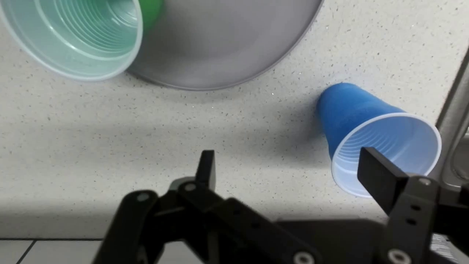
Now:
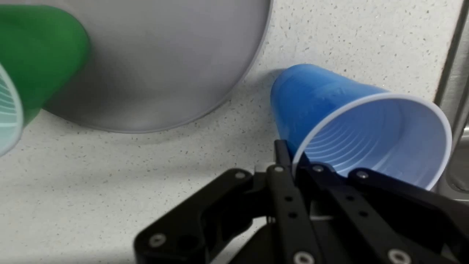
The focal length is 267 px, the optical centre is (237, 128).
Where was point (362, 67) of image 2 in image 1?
[393, 52]
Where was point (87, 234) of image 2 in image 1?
[121, 183]
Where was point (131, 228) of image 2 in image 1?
[163, 183]
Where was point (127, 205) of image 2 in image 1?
[163, 159]
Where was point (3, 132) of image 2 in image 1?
[102, 63]
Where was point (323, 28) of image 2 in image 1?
[366, 13]
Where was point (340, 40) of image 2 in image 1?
[378, 25]
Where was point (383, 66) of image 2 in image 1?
[412, 53]
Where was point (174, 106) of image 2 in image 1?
[225, 69]
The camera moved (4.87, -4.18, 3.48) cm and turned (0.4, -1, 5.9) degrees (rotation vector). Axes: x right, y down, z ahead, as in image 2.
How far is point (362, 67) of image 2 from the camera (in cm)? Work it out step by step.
Match in image 1: (393, 52)
Lens distortion: small
With the camera's turn undone = (393, 52) rotated by (-0.4, 1, -5.9) degrees = (390, 37)
Shift in y = 37 - 67 = -30 px
Pixels from centre = 37 - 128 = -91 px
Depth = (focal length × move down - pixels from centre × move ahead) / shift = (267 × (-4.18) - (-91) × 3.48) / (-30) = (-1116.06 - (-316.68)) / (-30) = -799.38 / (-30) = 26.6 cm
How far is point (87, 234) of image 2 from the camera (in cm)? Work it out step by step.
Match in image 1: (121, 183)
Lens distortion: small
With the camera's turn undone = (121, 183) rotated by (-0.4, 1, -5.9) degrees = (133, 196)
Shift in x = 133 - 87 = 46 px
Pixels from centre = 133 - 237 = -104 px
Depth = (focal length × move right - pixels from centre × move ahead) / shift = (267 × 4.87 - (-104) × 3.48) / 46 = (1300.29 - (-361.92)) / 46 = 1662.21 / 46 = 36.1 cm
